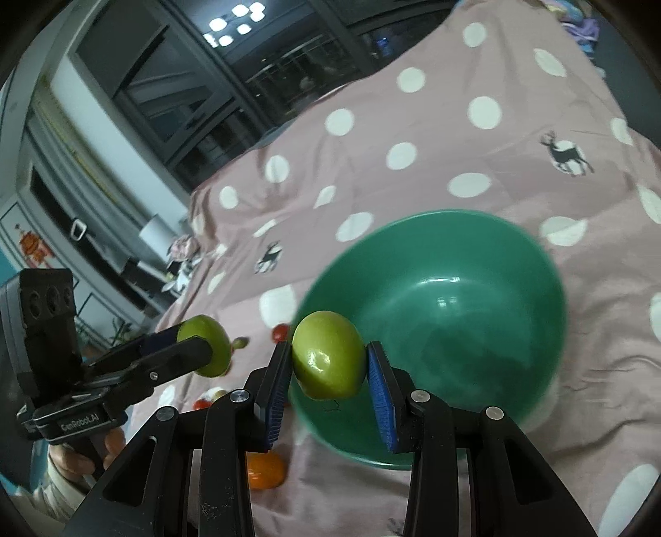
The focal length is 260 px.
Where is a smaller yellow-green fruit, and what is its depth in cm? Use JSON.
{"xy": [326, 345], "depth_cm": 10.6}
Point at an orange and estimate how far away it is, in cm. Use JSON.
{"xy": [267, 470], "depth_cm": 17.5}
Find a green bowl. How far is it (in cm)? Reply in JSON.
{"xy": [460, 295], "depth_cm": 22.3}
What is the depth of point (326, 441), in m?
0.125
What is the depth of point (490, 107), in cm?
31.6
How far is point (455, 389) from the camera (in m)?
0.173
